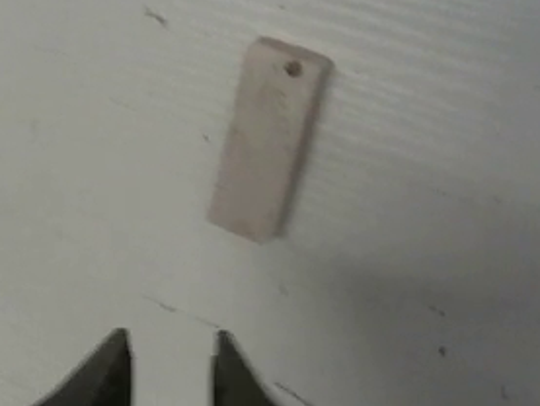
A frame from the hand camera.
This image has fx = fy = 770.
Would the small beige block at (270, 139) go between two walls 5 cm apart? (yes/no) Yes
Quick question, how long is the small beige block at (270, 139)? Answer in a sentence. At its longest, the small beige block at (270, 139) measures roughly 5.5 cm.
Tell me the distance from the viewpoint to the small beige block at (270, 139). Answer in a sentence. The small beige block at (270, 139) is at a depth of 20.6 cm.
